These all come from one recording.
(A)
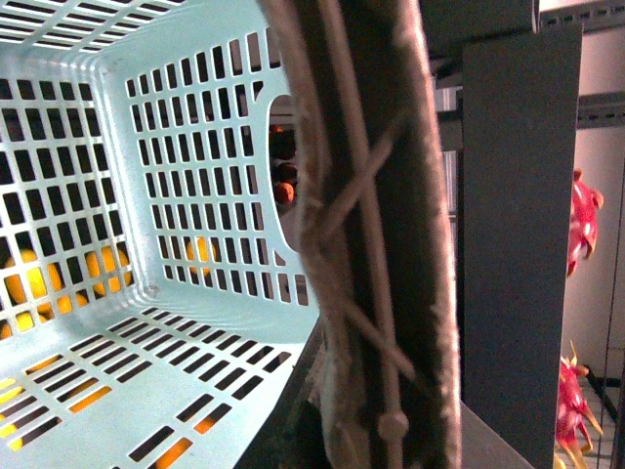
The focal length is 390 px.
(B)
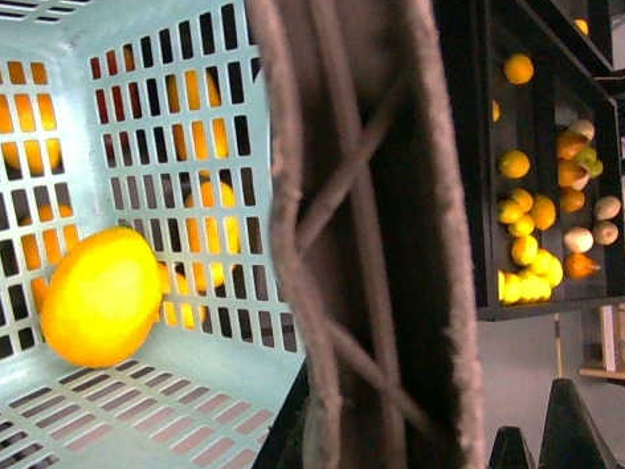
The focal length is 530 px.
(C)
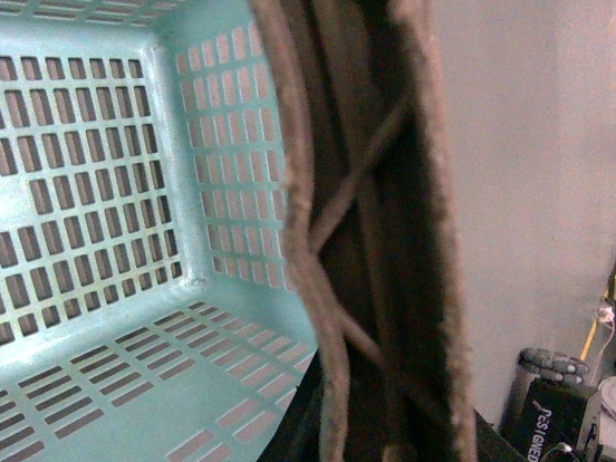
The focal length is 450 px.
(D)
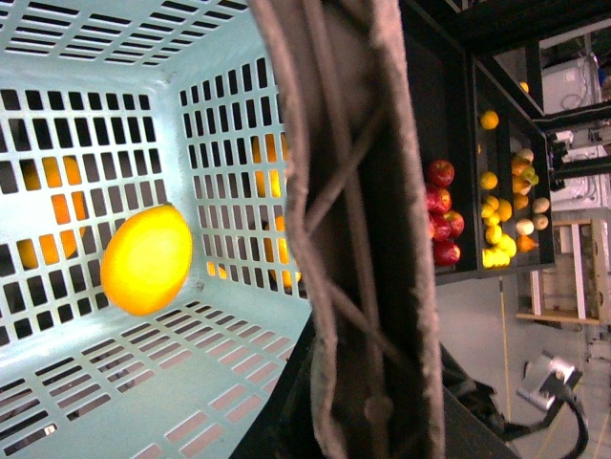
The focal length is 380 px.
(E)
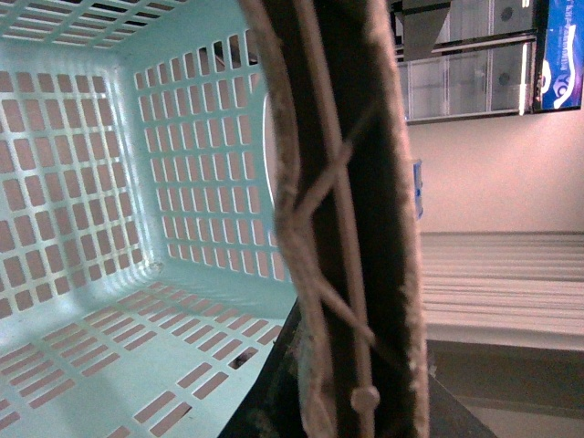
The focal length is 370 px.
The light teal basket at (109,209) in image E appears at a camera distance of 33.0 cm.
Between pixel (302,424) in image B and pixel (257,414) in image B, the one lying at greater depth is pixel (257,414) in image B.
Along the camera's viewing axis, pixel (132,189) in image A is 33.9 cm out.
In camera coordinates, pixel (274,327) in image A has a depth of 30.8 cm.
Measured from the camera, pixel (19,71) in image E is 26.3 cm away.
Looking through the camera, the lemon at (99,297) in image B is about 28.6 cm away.
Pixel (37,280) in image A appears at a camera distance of 28.9 cm.
